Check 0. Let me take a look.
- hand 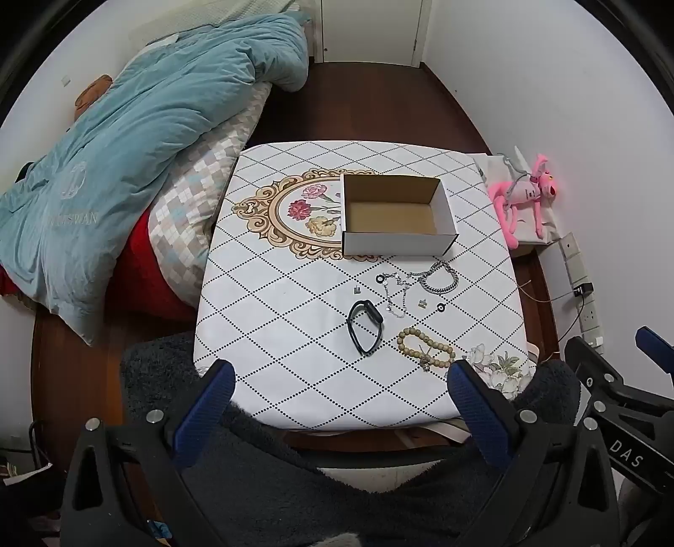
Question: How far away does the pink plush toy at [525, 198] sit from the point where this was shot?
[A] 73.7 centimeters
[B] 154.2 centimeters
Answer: A

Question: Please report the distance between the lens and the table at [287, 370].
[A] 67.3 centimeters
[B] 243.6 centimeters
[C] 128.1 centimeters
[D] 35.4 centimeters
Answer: D

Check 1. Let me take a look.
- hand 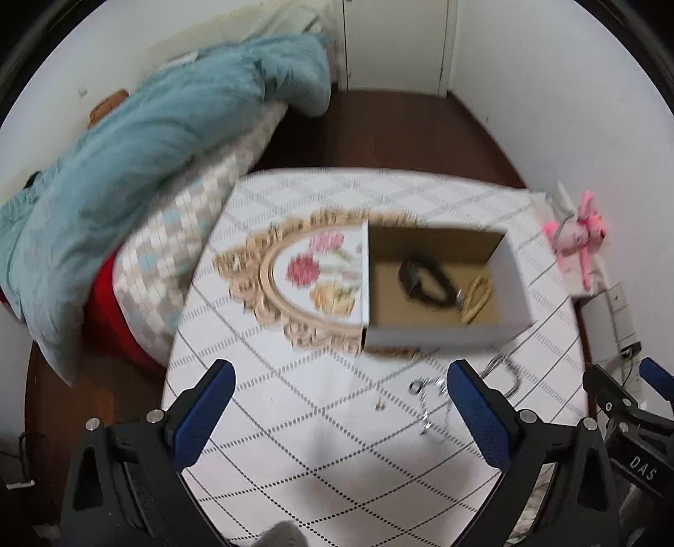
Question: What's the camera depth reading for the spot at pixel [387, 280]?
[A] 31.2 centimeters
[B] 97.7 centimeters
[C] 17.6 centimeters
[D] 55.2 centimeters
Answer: A

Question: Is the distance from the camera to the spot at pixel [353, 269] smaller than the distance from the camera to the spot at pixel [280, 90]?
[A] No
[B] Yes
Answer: B

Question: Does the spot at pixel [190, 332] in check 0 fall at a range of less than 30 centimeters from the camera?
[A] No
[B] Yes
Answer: A

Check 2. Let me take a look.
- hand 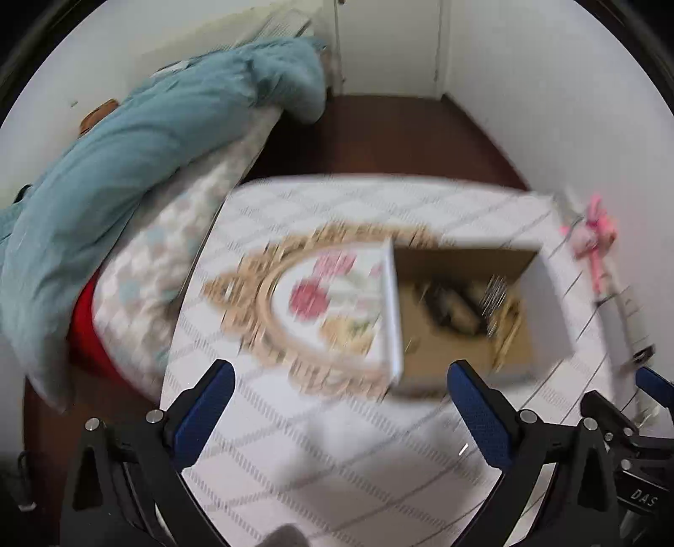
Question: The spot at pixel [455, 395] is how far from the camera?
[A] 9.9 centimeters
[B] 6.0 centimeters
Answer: A

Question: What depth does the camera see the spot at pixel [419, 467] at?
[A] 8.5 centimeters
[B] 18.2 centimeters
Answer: B

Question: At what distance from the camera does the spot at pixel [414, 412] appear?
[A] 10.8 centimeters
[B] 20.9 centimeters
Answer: B

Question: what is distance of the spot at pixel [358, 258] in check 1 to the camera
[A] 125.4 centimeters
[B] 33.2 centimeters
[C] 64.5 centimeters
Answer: B

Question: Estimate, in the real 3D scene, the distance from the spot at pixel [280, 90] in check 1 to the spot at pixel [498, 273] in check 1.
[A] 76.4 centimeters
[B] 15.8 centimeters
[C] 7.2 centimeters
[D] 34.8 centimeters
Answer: A

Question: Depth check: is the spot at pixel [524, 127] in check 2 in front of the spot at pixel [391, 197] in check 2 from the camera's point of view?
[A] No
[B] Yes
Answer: A

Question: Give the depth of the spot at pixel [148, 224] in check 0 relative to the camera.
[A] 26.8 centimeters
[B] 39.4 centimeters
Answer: B

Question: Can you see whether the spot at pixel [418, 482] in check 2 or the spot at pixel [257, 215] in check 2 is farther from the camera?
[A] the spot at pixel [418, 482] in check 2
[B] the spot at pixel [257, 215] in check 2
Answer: B

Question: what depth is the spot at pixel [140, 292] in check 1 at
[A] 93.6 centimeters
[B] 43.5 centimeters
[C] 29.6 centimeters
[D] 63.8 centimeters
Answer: C

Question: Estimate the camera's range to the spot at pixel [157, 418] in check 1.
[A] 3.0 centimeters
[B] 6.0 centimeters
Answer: B

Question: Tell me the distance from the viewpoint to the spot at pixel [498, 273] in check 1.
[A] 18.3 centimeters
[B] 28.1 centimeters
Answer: B

